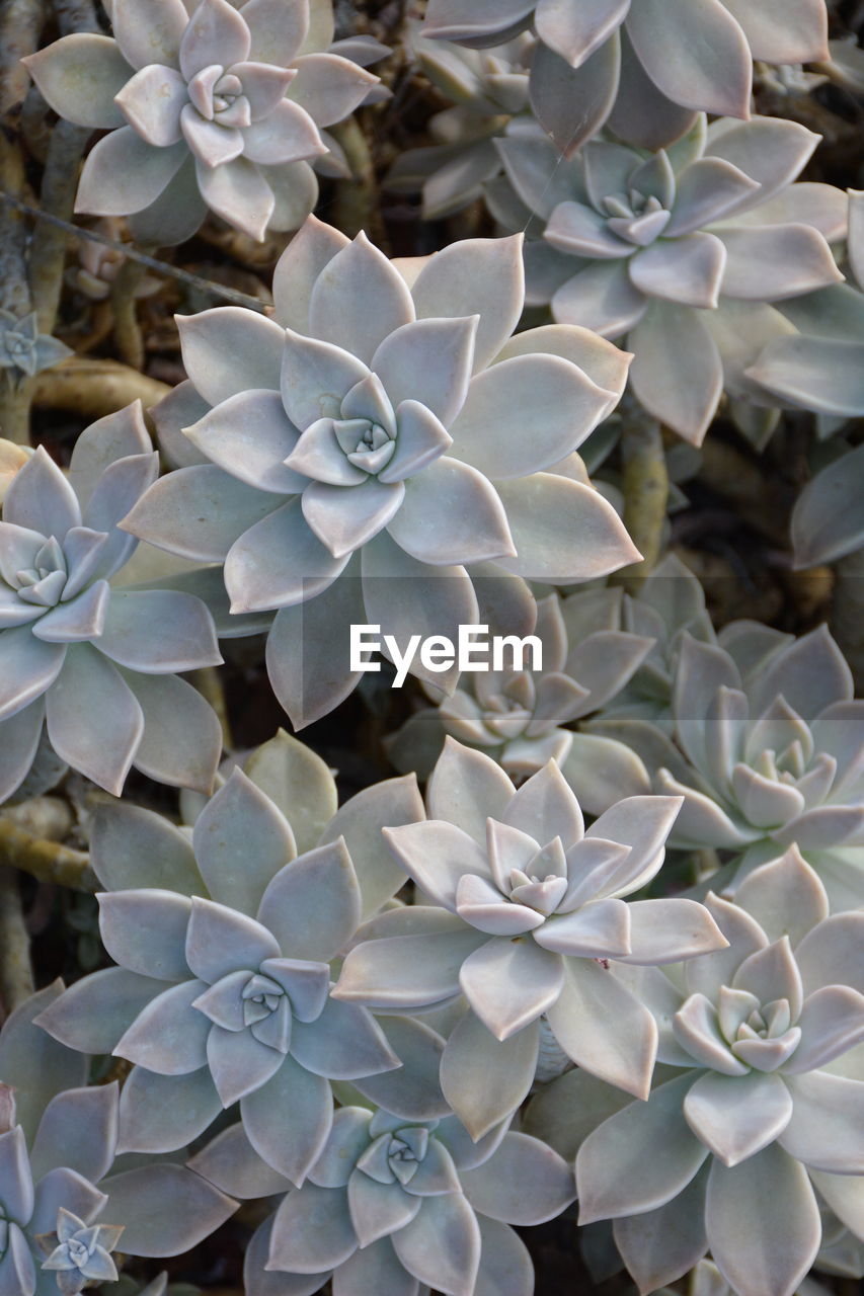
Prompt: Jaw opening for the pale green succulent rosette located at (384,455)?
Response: I'd say 9.5 centimetres.

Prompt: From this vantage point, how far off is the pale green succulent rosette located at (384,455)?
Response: 35.6 centimetres, roughly.

